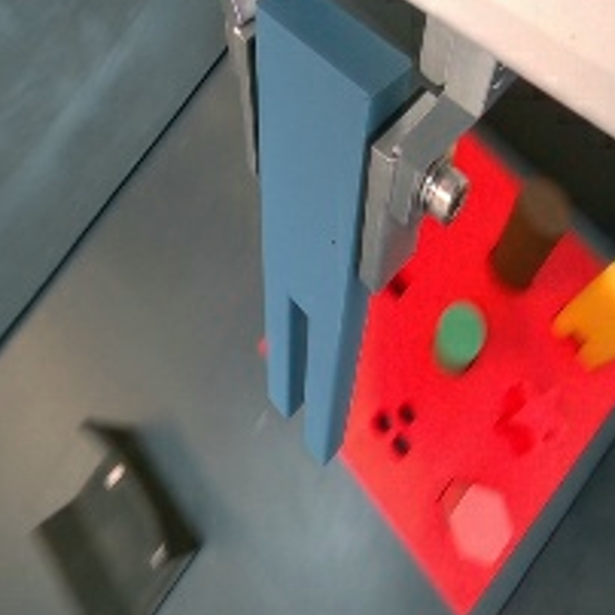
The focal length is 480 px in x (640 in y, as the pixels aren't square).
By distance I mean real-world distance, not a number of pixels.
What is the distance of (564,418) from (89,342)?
1.511 ft

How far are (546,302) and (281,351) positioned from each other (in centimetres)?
28.0

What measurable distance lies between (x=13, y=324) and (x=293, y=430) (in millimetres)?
340

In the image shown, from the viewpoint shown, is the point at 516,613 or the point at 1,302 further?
the point at 1,302

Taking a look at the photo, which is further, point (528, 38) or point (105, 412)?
point (105, 412)

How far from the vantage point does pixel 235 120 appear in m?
0.528

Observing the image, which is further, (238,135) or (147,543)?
(238,135)

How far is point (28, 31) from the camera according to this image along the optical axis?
1.554ft

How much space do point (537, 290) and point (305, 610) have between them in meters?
0.287

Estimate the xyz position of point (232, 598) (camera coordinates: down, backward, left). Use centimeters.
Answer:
(20.1, -43.9, 6.9)

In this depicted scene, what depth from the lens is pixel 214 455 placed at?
0.466 meters

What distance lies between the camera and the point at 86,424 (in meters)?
0.419

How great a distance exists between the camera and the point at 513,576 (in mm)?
398

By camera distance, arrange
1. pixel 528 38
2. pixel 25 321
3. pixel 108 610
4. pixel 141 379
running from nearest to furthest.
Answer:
pixel 528 38
pixel 108 610
pixel 141 379
pixel 25 321

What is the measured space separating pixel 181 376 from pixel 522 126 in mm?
378

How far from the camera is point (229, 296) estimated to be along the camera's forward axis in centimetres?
49.2

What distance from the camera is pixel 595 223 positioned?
42.9 cm

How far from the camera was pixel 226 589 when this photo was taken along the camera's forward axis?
1.448ft

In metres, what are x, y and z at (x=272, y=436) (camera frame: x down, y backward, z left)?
(0.093, -0.458, 0.034)

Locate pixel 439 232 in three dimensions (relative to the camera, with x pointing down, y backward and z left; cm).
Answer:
(-4.9, -41.1, -11.5)

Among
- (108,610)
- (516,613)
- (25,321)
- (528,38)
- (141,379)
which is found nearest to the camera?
(528,38)

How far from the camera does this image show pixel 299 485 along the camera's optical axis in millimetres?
445

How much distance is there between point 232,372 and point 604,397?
12.72 inches
